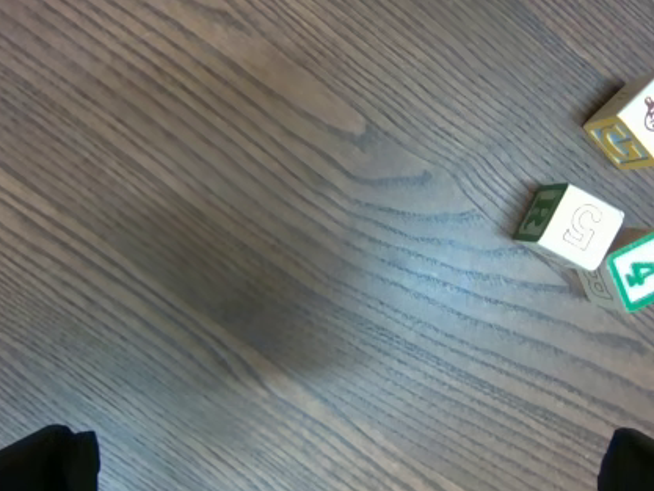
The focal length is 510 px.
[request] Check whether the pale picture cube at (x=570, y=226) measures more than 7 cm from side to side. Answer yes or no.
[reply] no
